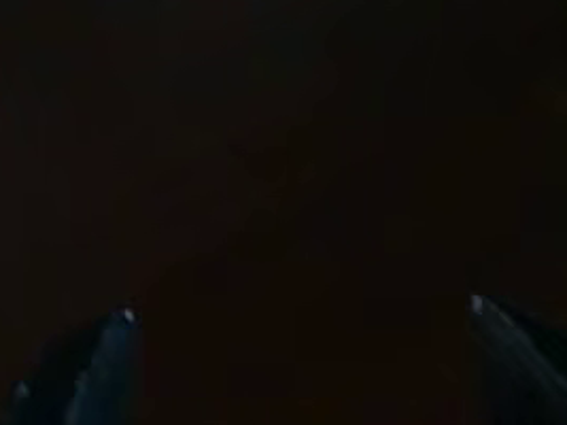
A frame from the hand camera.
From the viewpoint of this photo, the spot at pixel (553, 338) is 9.6 centimetres away.
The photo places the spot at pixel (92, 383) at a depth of 8.8 centimetres.
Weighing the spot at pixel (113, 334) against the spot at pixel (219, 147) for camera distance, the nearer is the spot at pixel (113, 334).
